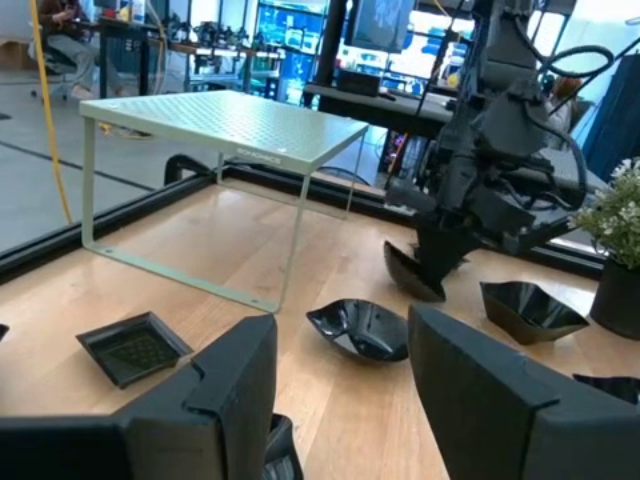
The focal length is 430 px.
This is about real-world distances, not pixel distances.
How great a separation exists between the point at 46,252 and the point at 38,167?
298.2cm

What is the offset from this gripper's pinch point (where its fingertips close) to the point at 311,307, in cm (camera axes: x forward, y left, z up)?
(32.9, 1.4, -4.8)

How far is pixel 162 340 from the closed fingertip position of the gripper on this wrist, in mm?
261

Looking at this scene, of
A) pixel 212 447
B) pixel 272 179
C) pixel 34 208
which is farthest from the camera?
pixel 34 208

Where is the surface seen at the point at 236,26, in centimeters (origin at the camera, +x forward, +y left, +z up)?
(436.7, 85.5, 218.3)

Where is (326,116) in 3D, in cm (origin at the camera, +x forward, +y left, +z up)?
(60.4, -0.7, 17.2)

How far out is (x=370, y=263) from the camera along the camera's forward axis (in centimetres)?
55.9

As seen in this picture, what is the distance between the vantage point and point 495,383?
0.068 meters

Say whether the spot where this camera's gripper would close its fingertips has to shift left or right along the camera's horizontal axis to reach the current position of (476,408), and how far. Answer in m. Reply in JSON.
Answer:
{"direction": "right", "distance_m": 0.022}

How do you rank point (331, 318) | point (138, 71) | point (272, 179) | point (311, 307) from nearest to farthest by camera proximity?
point (331, 318) → point (311, 307) → point (272, 179) → point (138, 71)

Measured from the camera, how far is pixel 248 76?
15.277 feet

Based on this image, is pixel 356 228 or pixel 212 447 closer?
pixel 212 447

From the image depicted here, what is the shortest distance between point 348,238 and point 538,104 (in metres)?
0.290

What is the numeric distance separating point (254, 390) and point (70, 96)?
5321 millimetres

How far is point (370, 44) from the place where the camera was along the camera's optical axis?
114.1 centimetres

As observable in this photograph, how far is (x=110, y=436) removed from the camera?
1.35 inches

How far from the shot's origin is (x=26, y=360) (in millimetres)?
295

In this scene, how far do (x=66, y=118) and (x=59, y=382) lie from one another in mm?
4520

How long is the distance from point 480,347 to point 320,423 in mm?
251

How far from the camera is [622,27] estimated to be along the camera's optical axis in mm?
3881

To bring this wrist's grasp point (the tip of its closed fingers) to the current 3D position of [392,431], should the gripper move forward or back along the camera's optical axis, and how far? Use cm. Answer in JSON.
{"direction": "forward", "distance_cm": 20.1}

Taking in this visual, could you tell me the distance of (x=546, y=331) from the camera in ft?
1.435

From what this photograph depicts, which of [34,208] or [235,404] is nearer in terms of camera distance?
[235,404]

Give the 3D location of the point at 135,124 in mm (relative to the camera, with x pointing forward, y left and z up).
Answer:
(383, 168, 104)

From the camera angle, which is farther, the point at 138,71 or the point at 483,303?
the point at 138,71

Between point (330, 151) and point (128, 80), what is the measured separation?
4.584 metres

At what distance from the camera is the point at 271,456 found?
0.245 metres
